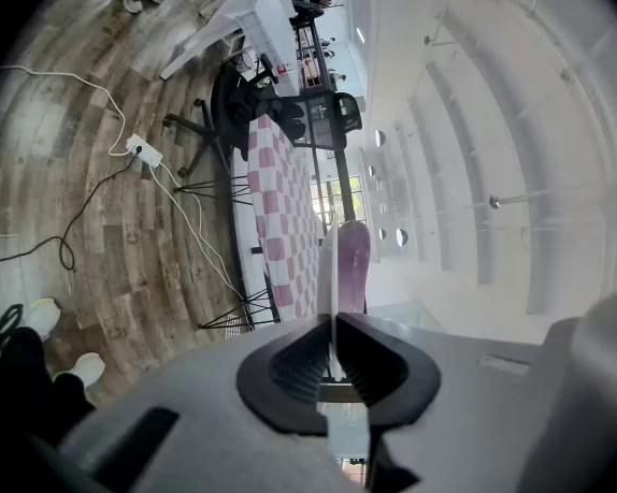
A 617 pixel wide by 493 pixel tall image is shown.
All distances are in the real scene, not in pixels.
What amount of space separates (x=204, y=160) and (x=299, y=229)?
1.062m

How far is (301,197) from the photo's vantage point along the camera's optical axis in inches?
37.76

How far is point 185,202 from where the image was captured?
3.267 ft

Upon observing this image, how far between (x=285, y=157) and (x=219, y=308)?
1.200 metres

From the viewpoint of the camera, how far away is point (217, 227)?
1.281 metres

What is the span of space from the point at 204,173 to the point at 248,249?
0.778 m

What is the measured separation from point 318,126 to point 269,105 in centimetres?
39.8

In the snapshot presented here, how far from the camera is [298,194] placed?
0.902m

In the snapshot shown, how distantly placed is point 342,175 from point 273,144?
28.42 inches

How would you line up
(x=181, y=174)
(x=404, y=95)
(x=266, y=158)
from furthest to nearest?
(x=404, y=95) > (x=181, y=174) > (x=266, y=158)

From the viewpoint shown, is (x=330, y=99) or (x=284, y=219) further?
(x=330, y=99)

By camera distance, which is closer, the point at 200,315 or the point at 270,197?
the point at 270,197

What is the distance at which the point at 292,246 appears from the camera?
29.23 inches

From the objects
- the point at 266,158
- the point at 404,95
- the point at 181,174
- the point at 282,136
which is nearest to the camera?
the point at 266,158

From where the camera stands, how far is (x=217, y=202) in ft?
4.211

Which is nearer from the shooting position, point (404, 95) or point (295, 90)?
point (295, 90)

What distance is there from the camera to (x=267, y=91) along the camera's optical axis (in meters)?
0.783

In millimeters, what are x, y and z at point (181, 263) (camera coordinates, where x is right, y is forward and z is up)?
(-840, 944, -119)

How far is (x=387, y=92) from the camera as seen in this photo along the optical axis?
10.449 ft

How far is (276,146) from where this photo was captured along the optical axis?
66.8 cm

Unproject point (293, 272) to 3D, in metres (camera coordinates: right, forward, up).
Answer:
(-0.064, 0.711, -0.113)

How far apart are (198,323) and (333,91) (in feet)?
6.543

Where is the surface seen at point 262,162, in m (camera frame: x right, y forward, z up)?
(-0.190, 0.606, 0.336)
